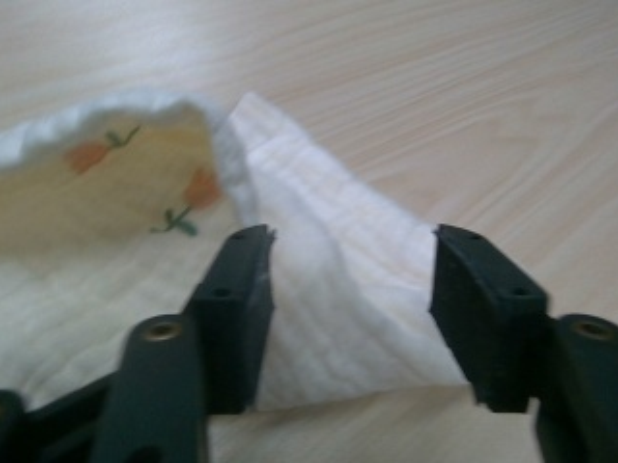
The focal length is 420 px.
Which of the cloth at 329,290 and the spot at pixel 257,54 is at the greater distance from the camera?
It would be the spot at pixel 257,54.
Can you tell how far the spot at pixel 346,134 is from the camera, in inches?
Depth: 8.0 in.
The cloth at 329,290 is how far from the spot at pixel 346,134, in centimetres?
Approximately 9.6 cm.
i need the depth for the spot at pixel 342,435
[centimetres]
Its depth is about 13.5 cm.
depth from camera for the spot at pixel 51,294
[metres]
About 0.120 m from the camera.
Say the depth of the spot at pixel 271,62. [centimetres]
That's 22.2 cm.
